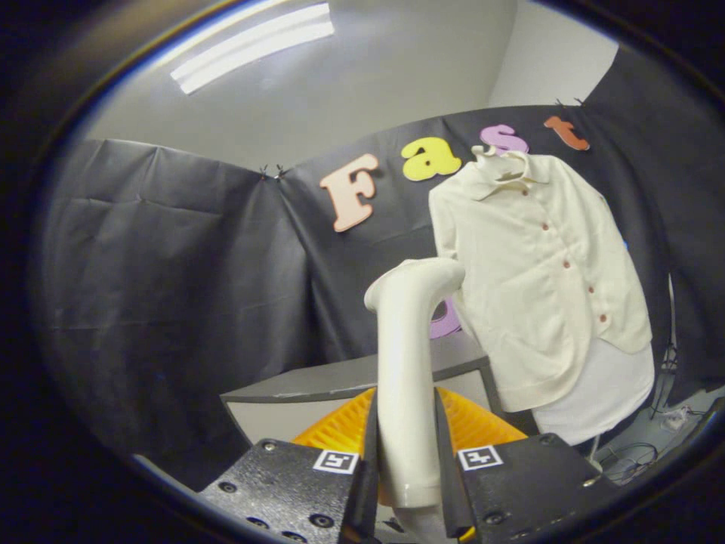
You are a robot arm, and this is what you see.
The garment steamer located at [408, 363] is at a depth of 127 millimeters.
From the lens, the shirt located at [540, 279] is about 386 millimeters away.
In this image, the depth of point [559, 283] is roughly 367 millimeters.
From the viewpoint of this photo, point [336, 165] is 1048 millimeters away.
In camera coordinates, point [291, 299] has a depth of 812 millimeters.
In this image, the depth of point [467, 239] is roughly 465 millimeters.
